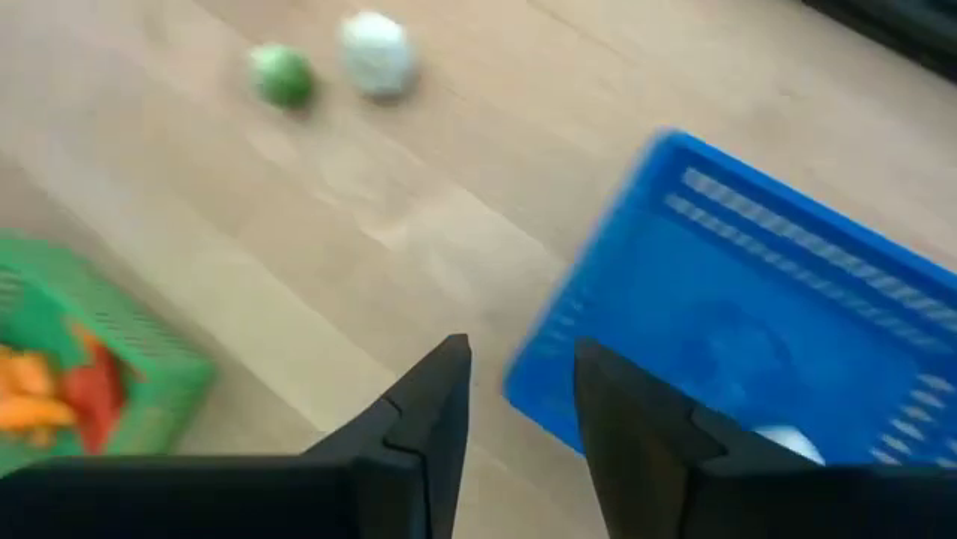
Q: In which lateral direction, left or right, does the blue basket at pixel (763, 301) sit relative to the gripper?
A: Right
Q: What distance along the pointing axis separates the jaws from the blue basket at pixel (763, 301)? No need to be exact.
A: About 0.09 m
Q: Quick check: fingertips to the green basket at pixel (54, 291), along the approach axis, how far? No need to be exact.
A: About 0.10 m
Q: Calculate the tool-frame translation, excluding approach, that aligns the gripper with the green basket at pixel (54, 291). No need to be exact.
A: 0.20 m to the left, 0.03 m down
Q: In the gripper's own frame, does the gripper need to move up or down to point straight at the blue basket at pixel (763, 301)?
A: Down
